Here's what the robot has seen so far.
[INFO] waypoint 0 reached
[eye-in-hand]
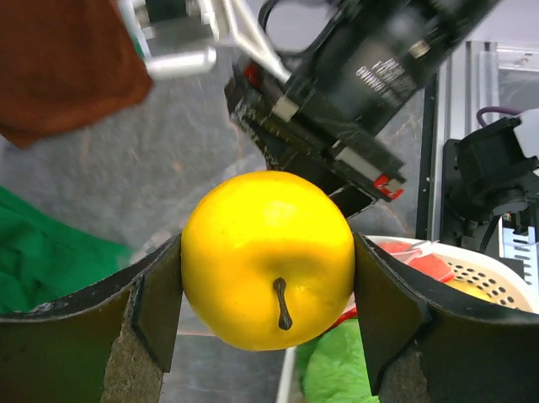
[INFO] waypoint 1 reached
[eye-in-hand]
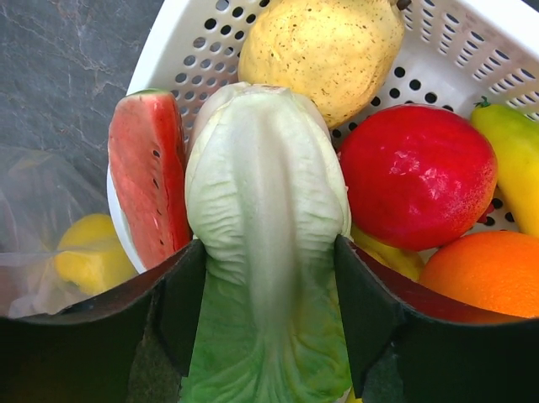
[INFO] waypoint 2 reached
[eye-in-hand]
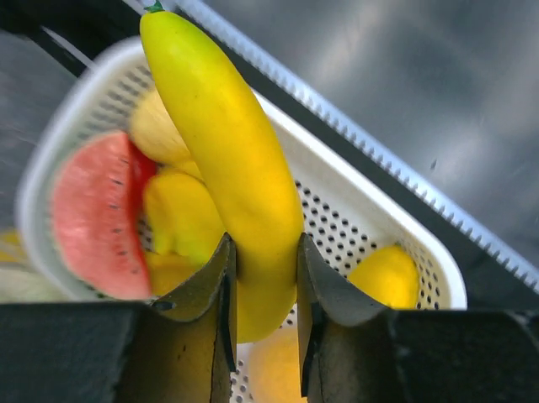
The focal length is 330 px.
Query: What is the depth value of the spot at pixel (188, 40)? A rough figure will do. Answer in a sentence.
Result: It's about 11 cm away.
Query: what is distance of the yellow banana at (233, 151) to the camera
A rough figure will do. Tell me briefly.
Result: Looks like 12 cm.
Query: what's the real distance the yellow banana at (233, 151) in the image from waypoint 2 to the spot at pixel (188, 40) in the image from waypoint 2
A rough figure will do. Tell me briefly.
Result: Around 4 cm.
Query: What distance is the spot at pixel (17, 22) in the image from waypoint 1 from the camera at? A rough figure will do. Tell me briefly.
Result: Approximately 33 cm.
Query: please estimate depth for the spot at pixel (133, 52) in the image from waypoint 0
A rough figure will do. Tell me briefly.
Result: 51 cm or so.
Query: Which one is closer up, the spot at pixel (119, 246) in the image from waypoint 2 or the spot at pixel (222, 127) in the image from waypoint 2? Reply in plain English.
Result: Looks like the spot at pixel (222, 127) in the image from waypoint 2.
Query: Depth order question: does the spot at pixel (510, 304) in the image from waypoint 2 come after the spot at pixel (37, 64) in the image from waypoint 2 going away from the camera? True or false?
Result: False
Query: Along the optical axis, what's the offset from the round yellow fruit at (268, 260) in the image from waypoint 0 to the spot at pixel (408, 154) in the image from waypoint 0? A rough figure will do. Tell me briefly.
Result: About 38 cm further away.
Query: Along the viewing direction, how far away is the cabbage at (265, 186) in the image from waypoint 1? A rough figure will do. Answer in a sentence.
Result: It's roughly 12 cm from the lens.
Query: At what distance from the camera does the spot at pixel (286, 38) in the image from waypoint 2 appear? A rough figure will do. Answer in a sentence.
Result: The depth is 32 cm.
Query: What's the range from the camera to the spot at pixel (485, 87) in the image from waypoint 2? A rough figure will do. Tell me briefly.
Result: Depth: 30 cm.
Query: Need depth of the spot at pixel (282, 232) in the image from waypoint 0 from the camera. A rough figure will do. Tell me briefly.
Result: Somewhere near 12 cm.
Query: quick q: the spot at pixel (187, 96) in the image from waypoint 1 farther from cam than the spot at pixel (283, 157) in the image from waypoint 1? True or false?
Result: True
